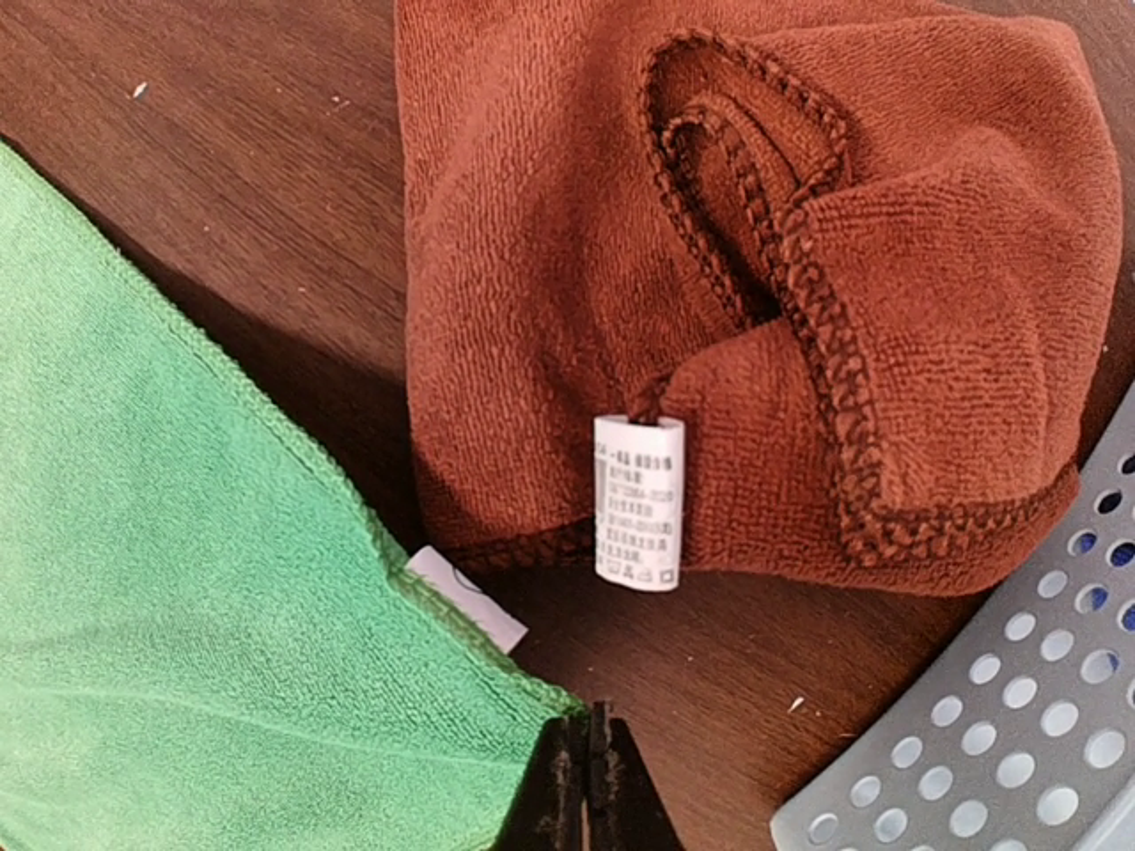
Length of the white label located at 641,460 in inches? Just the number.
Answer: 0.9
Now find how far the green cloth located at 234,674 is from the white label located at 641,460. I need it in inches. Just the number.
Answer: 5.3
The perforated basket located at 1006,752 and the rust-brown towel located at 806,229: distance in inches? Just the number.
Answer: 4.7
